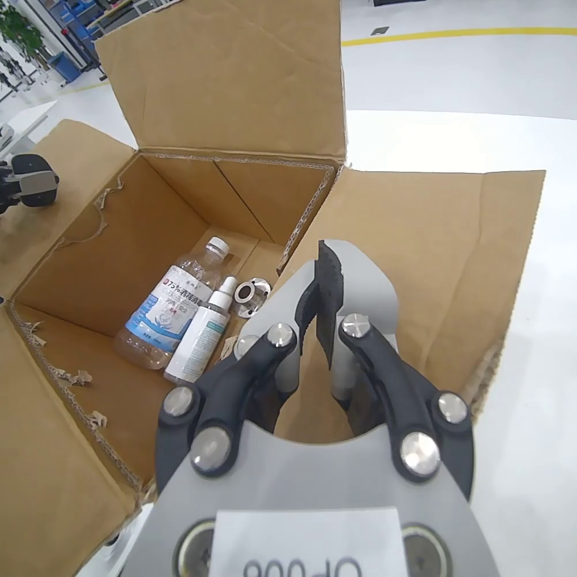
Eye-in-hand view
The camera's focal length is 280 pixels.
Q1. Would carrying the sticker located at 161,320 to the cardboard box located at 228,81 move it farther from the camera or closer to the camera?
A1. closer

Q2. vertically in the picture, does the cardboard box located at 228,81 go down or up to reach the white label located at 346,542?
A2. down

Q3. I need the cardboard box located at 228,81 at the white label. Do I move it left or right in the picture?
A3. right

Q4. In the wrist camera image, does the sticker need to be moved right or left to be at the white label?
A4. right

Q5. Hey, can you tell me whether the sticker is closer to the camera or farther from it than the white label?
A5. farther

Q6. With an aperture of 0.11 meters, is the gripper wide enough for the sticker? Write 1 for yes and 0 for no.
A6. 1

